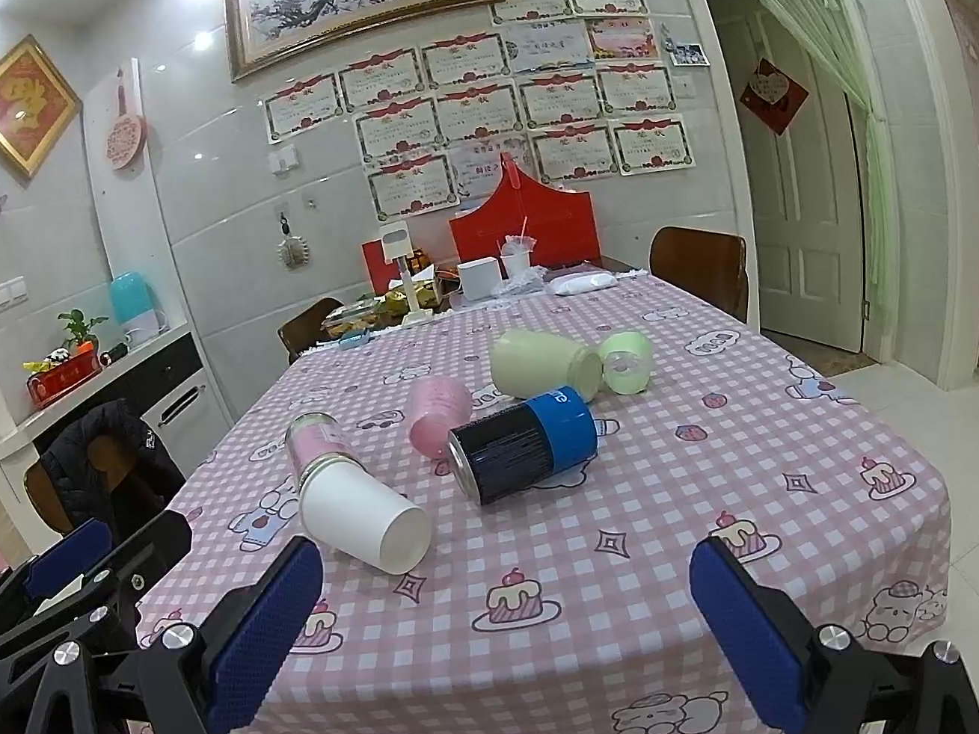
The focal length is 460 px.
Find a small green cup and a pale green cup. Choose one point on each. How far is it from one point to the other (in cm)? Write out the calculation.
Small green cup: pixel (625, 361), depth ≈ 47.8 cm
Pale green cup: pixel (541, 365), depth ≈ 47.8 cm
Difference across the image ≈ 9.1 cm
Depth difference = 47.8 − 47.8 = 0.0 cm
Distance = √(difference across the image² + depth difference²) = √(9.1² + 0.0²) = 9.1 cm
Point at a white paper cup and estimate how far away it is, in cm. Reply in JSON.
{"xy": [363, 516], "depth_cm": 30.5}
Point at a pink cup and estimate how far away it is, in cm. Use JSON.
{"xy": [437, 414], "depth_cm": 43.8}
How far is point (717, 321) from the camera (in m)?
0.636
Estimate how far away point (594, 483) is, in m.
0.373
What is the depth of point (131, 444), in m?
0.928
